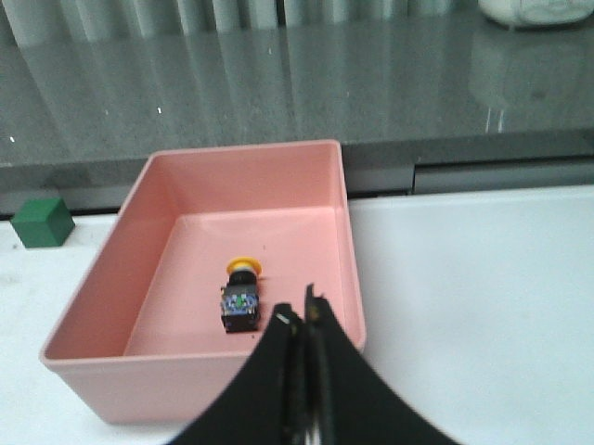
<question>Is the whole button @ x=241, y=298 less than 800mm from where the fingers end?
A) Yes
B) No</question>
<answer>A)</answer>
<question>Work out how far the gripper fingertips are from the bin @ x=140, y=214.
A) 1072mm
B) 687mm
C) 440mm
D) 1673mm</question>
<answer>C)</answer>
